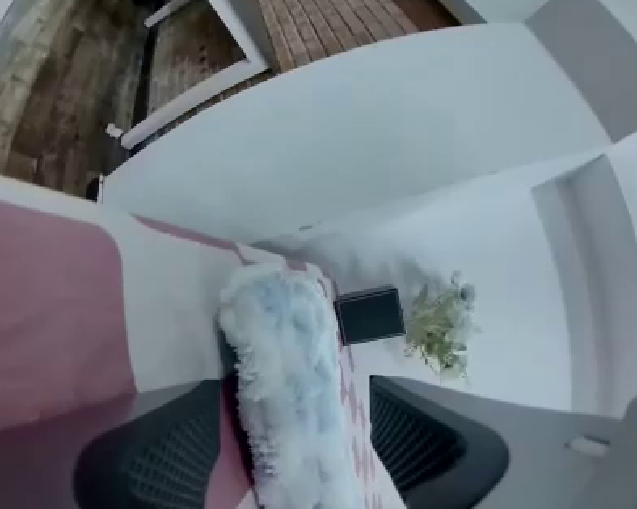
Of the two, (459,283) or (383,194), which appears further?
(459,283)

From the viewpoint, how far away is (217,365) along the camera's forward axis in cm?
11.1

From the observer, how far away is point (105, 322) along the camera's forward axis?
2.48 inches

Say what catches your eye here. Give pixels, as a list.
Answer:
- towel [299, 445]

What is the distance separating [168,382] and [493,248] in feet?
2.284

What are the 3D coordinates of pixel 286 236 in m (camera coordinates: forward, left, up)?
(0.485, 0.063, 0.036)

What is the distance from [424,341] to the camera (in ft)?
1.579

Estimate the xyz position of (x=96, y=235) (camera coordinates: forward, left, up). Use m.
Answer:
(0.067, 0.078, 0.008)

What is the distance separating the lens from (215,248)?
14.2 centimetres

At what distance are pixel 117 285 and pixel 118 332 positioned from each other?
0.017 m

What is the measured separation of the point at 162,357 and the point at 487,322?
675 mm

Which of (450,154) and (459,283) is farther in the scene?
(459,283)

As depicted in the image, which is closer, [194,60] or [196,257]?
[196,257]

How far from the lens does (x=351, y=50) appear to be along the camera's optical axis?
51.0cm

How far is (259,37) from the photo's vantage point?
2.304ft

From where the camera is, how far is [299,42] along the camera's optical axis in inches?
31.06

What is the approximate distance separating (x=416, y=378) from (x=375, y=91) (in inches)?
26.64

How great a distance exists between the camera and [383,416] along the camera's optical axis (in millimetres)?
80
